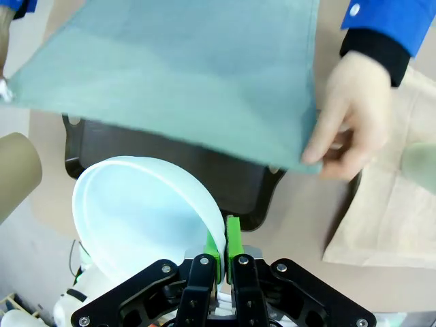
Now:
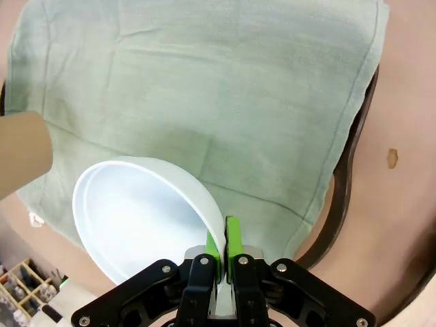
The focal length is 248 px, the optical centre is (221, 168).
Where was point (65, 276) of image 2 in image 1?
[80, 271]
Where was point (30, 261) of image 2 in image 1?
[16, 296]
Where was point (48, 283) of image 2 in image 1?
[36, 317]
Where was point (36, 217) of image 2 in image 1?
hidden
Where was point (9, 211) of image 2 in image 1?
[40, 202]
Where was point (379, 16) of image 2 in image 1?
[304, 47]
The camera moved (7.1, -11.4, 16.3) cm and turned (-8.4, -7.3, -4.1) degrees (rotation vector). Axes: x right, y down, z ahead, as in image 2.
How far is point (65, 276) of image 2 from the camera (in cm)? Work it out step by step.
Match in image 1: (80, 271)
Lens distortion: too large to triangulate
Estimated depth: about 54.6 cm
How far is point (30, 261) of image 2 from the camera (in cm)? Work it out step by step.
Match in image 1: (16, 296)
Lens distortion: too large to triangulate
Estimated depth: about 237.4 cm
